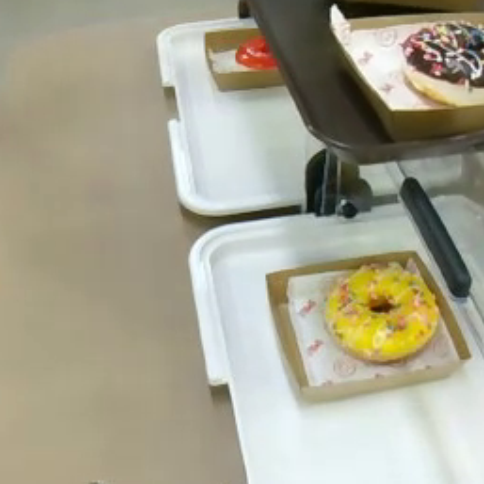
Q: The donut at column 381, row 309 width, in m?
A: That'd be about 0.092 m.
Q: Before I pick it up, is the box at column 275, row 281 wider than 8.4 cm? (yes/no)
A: yes
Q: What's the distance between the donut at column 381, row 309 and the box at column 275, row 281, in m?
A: That's roughly 0.095 m.
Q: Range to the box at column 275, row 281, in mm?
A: Roughly 596 mm.
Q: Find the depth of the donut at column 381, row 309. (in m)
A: About 0.569 m from the camera.
